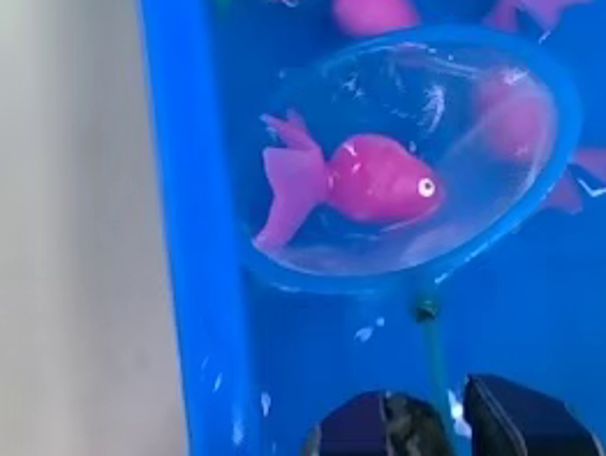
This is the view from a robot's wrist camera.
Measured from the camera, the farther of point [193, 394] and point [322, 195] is point [322, 195].
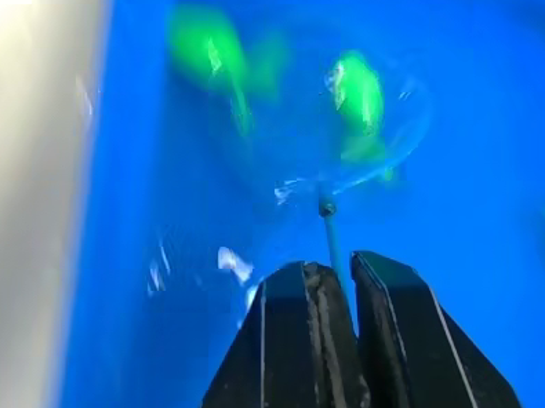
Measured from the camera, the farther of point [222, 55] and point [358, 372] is point [222, 55].
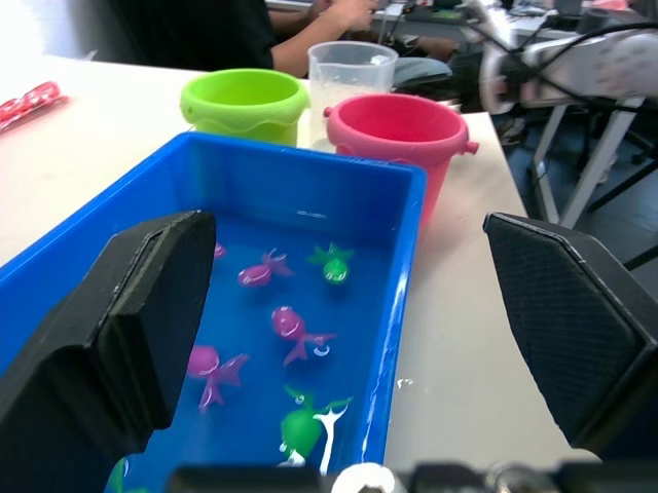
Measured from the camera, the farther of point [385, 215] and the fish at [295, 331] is point [385, 215].
